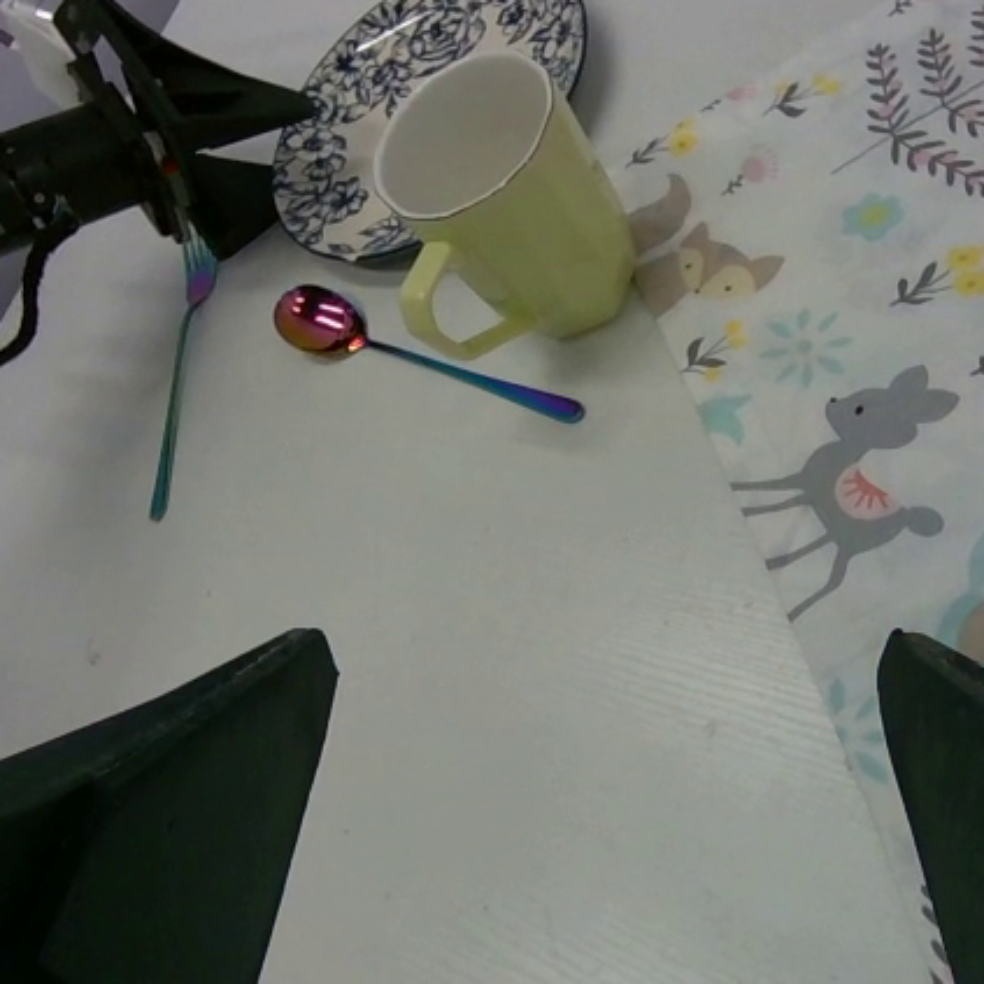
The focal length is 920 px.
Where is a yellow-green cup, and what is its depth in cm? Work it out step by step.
Position in the image: (538, 210)
Edge pixels: (467, 57), (528, 329)
Apparent span = sqrt((528 - 467)**2 + (329 - 57)**2) = 279 px
Actual span ~ 11.3 cm
Distance = focal length * actual span / apparent span = 920 * 11.3 / 279 = 37.3 cm
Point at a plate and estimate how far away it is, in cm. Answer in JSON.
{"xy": [464, 10], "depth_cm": 56.1}
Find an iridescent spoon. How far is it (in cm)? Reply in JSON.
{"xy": [315, 319], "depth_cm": 49.6}
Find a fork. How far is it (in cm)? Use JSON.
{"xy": [201, 266], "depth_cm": 59.5}
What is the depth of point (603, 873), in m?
0.341
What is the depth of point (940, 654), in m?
0.126
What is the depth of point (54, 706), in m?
0.504
